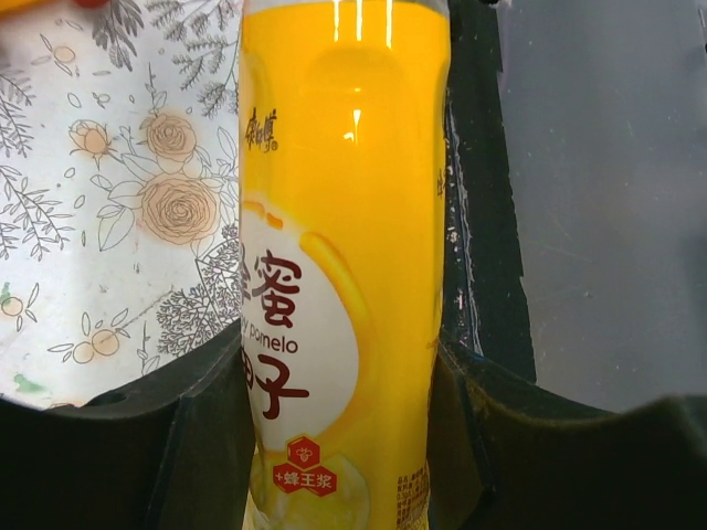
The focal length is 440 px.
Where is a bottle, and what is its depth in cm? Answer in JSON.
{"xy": [345, 77], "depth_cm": 7.2}
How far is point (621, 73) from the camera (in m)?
0.46
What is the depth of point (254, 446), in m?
0.12
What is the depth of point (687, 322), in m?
0.43
